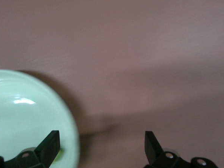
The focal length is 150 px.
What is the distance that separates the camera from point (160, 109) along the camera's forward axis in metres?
0.210

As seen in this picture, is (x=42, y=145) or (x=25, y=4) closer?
(x=42, y=145)

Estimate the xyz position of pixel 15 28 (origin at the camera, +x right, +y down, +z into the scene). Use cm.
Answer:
(-13.8, -8.0, 20.5)

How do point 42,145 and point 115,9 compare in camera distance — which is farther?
point 115,9

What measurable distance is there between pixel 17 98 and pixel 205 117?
27.3 cm

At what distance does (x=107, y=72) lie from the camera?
207mm

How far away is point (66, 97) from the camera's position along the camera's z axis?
0.683 ft

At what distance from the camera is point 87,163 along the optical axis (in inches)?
8.45

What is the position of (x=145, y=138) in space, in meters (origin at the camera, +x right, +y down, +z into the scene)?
(0.034, 0.055, 0.146)

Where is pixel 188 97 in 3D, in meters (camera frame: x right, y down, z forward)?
(0.110, 0.019, 0.209)

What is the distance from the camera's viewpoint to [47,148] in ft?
0.405

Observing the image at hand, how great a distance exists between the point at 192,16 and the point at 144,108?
146 millimetres

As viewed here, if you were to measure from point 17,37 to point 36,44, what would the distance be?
0.030 m

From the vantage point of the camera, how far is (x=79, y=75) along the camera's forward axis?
0.679 feet

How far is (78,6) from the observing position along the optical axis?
0.203m

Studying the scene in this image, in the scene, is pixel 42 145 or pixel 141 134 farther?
pixel 141 134

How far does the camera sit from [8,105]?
20.7cm

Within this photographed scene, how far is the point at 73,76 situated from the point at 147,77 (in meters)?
0.105

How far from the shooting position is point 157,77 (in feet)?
0.680

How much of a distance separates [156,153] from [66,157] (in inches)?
5.64

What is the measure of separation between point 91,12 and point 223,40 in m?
0.189
